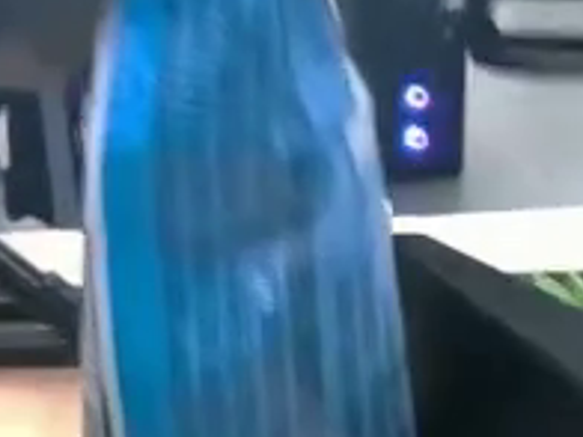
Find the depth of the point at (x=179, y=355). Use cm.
8.4 cm
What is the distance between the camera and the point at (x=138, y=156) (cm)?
8.2 cm
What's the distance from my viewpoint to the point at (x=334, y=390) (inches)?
3.4 in
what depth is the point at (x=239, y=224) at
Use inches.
3.3 in
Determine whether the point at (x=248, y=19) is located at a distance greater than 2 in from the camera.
yes
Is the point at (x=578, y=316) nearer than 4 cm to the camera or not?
no
